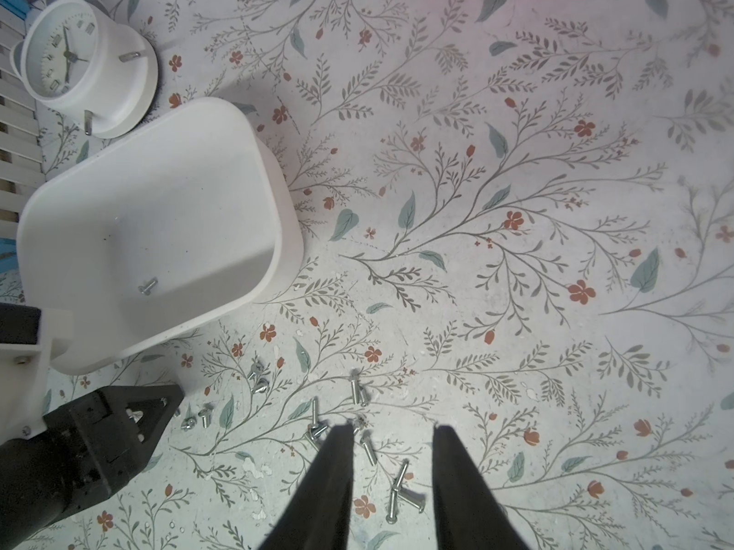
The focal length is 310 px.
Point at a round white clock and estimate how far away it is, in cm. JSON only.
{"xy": [84, 62], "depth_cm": 29.9}
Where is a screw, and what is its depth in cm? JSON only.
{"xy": [393, 493], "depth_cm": 26.4}
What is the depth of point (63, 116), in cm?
36.1
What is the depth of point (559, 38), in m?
0.266
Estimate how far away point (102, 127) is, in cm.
32.2
